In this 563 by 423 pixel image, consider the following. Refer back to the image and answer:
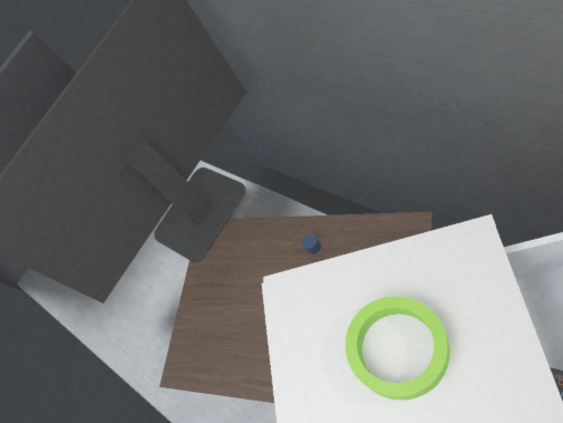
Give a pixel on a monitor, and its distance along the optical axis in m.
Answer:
[120,153], 0.985 m

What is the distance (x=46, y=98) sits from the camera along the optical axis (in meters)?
1.25

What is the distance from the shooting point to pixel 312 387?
550 millimetres

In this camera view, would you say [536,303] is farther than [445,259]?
Yes

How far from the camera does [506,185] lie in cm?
116.3

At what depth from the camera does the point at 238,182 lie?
1219 mm

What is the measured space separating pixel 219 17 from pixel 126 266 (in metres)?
0.62

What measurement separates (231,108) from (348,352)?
0.78 m

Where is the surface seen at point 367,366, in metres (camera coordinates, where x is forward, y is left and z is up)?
(0.540, -0.090, -0.163)

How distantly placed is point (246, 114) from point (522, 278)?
3.838 feet

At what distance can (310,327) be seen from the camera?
0.58m

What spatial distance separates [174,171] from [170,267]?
24.9 cm

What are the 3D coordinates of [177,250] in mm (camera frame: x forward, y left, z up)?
(1193, 245, -92)

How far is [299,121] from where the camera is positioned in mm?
1481

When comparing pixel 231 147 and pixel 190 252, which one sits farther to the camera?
pixel 231 147

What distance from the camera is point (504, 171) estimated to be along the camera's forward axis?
3.664 ft

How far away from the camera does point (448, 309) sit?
537 millimetres

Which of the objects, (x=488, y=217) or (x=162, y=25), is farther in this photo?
(x=162, y=25)
